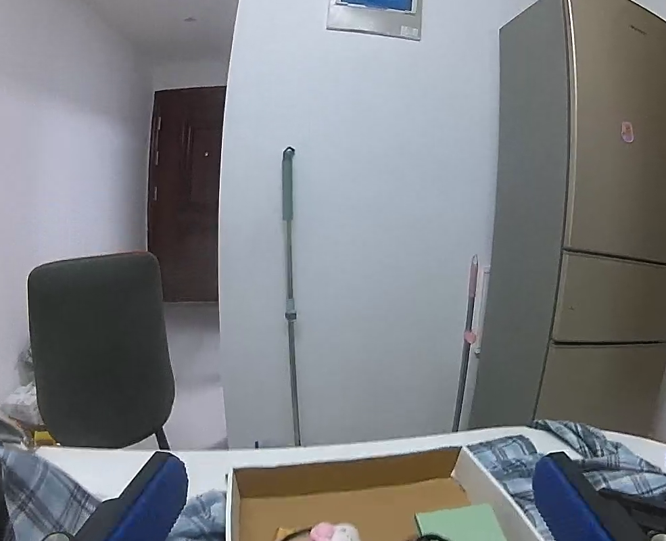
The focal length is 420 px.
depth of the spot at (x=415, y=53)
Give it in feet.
I'd say 4 feet.
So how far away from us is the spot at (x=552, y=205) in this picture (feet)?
It's roughly 3 feet from the lens.
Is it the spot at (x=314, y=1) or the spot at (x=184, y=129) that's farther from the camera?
I'd go with the spot at (x=184, y=129).
